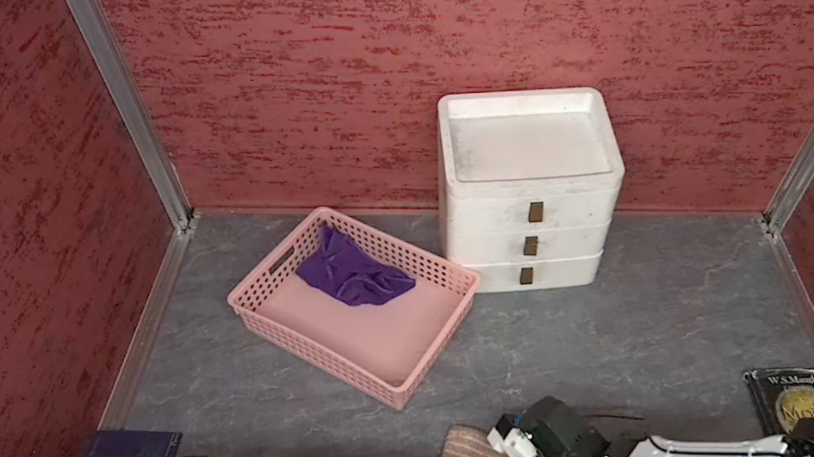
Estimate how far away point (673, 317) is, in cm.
109.1
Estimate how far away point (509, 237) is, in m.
1.012
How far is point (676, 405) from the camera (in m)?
0.979
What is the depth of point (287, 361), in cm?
102.0
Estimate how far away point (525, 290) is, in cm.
110.2
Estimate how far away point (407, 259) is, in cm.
109.4
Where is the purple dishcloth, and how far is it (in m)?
(342, 269), 1.100 m
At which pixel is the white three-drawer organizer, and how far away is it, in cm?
(525, 219), 97.7 cm
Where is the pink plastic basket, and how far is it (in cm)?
(387, 349), 103.9 cm
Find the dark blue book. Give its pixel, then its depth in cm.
(144, 455), 91.0 cm
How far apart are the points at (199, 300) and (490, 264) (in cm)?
51.8
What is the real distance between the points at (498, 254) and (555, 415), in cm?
38.2
